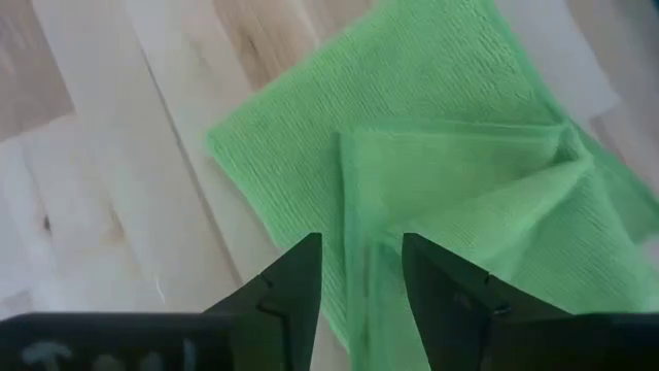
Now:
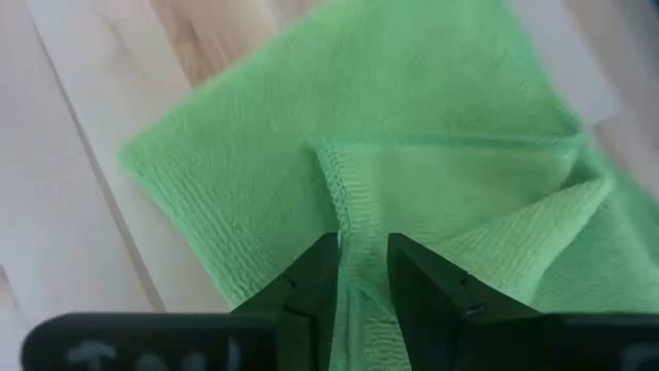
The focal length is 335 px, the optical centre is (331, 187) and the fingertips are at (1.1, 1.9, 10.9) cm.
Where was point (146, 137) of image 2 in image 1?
[221, 126]
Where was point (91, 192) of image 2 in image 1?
[180, 169]
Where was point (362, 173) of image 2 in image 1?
[378, 155]
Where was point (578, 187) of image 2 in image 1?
[559, 166]
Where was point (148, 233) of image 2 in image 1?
[222, 202]
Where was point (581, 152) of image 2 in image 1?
[564, 136]
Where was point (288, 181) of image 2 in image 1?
[325, 161]
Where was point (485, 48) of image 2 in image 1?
[482, 52]
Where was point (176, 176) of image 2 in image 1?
[243, 155]
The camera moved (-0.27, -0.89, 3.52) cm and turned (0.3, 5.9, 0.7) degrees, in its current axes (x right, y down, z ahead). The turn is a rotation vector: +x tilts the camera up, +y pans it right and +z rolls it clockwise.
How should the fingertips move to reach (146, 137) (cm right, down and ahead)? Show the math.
In image 1: (221, 126)
Lens distortion: small
Without the rotation = (221, 126) rotated by (-0.3, -5.9, -0.7) degrees = (181, 127)
Parallax in x = 181 - 146 = 35 px
Pixels from centre = 181 - 331 = -150 px
Depth = (focal length * move right - pixels from centre * move ahead) / parallax = (335 * (-0.27) - (-150) * 3.52) / 35 = (-90.45 - (-528)) / 35 = 437.55 / 35 = 12.5 cm
Right of the camera = (x - centre x) * depth / focal length = (146 - 331) * 12.5 / 335 = -6.9 cm
Down from the camera = (y - centre y) * depth / focal length = (137 - 187) * 12.5 / 335 = -1.9 cm
Offset = (right, down, depth) - fingertips = (-6.9, -1.9, 12.5) - (1.1, 1.9, 10.9) = (-8.0, -3.8, 1.6) cm
Would the fingertips close on that exact spot? no
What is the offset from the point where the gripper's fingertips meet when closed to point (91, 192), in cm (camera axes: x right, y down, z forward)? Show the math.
In image 1: (180, 169)
Lens distortion: small
Without the rotation = (180, 169) rotated by (-0.3, -5.9, -0.7) degrees = (136, 172)
Parallax in x = 136 - 91 = 45 px
Pixels from centre = 136 - 331 = -195 px
Depth = (focal length * move right - pixels from centre * move ahead) / parallax = (335 * (-0.27) - (-195) * 3.52) / 45 = (-90.45 - (-686.4)) / 45 = 595.95 / 45 = 13.2 cm
Right of the camera = (x - centre x) * depth / focal length = (91 - 331) * 13.2 / 335 = -9.5 cm
Down from the camera = (y - centre y) * depth / focal length = (192 - 187) * 13.2 / 335 = 0.2 cm
Offset = (right, down, depth) - fingertips = (-9.5, 0.2, 13.2) - (1.1, 1.9, 10.9) = (-10.6, -1.7, 2.3) cm
Would the fingertips close on that exact spot? no
